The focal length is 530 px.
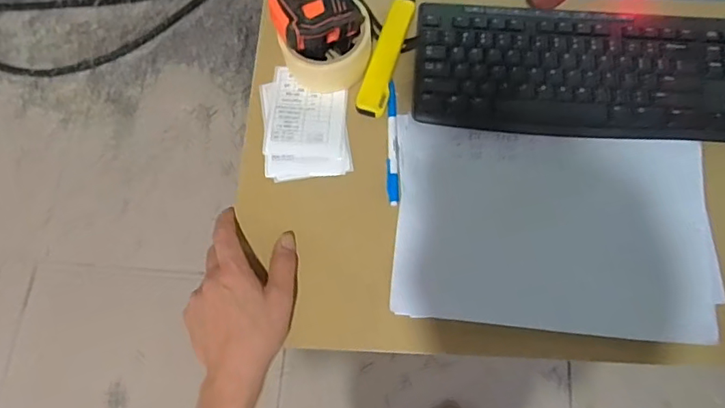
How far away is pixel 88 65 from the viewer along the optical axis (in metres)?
1.819

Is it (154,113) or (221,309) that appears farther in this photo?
(154,113)

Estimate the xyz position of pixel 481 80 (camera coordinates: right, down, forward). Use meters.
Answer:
(0.120, -0.125, 0.536)

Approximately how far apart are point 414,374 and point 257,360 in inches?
41.82

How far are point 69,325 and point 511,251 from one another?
147.1 cm

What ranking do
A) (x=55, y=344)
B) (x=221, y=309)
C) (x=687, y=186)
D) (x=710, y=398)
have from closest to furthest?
(x=221, y=309) < (x=687, y=186) < (x=710, y=398) < (x=55, y=344)

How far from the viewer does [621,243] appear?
51.4 cm

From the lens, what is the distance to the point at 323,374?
148.0 cm

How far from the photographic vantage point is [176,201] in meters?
1.666

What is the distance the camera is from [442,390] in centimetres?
143.8

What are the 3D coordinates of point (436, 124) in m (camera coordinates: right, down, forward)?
(0.076, -0.081, 0.540)

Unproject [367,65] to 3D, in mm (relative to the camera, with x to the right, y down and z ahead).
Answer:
(5, -145, 556)

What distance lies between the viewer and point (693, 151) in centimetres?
50.9

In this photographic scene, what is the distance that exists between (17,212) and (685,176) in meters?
1.824

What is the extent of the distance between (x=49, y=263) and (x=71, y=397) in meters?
0.410

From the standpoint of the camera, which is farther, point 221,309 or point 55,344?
point 55,344

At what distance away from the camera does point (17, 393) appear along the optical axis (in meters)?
1.514

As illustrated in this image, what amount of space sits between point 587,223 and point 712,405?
48.58 inches

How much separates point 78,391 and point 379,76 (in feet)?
4.645

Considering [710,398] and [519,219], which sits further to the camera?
[710,398]

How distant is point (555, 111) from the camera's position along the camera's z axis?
52.6cm

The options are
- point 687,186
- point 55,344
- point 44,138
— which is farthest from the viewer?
point 44,138

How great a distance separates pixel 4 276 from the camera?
1.638 m
